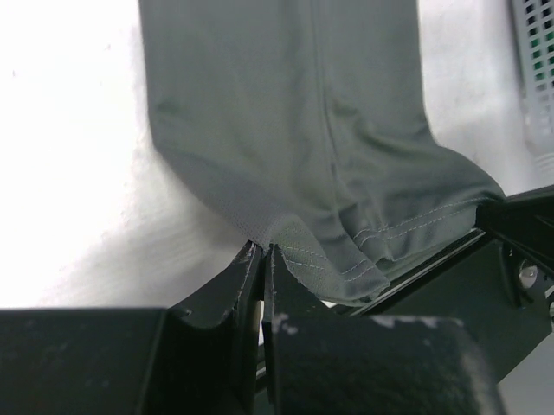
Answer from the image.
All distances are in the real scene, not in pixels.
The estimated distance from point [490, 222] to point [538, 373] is 270 millimeters.
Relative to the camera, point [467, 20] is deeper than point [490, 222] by 93 millimeters.
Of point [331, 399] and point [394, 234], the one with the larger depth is point [394, 234].
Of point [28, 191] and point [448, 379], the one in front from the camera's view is point [448, 379].
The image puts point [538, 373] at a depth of 364 millimeters.
